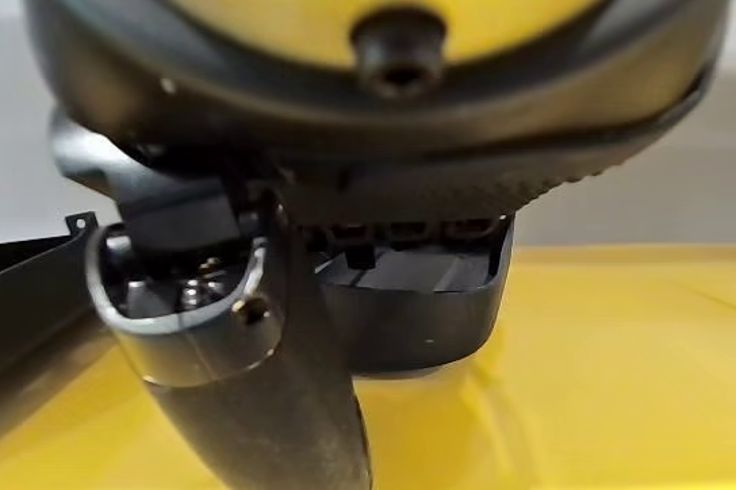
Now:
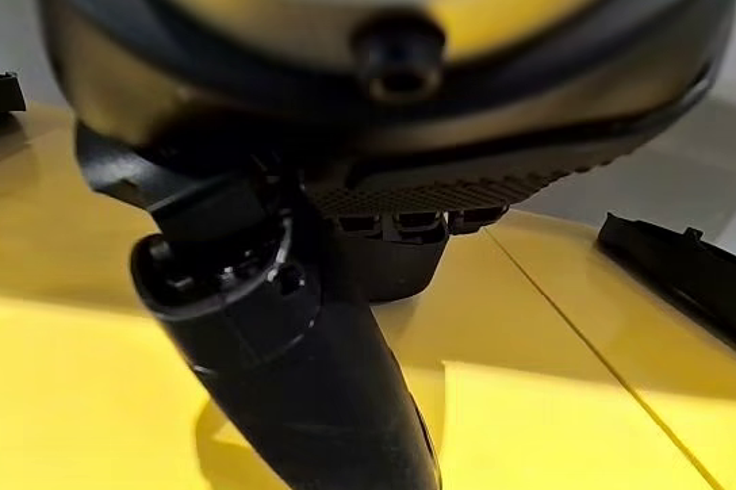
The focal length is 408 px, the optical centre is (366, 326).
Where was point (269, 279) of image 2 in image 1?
moved
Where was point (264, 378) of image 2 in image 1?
on the gripper
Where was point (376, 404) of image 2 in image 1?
on the gripper
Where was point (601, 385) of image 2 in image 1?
out of view
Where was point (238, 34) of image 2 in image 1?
on the gripper
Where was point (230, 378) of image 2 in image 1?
on the gripper
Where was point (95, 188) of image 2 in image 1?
on the gripper
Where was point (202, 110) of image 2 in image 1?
on the gripper
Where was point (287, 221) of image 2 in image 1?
on the gripper
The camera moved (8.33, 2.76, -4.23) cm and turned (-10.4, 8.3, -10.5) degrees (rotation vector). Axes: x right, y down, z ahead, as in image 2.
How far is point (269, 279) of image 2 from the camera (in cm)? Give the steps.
Match in image 1: it moved, so can't triangulate
Depth by eye ≈ 5.4 cm
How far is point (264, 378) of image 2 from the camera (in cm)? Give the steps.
Match in image 1: it moves with the camera, so can't triangulate
Depth by eye ≈ 6.0 cm
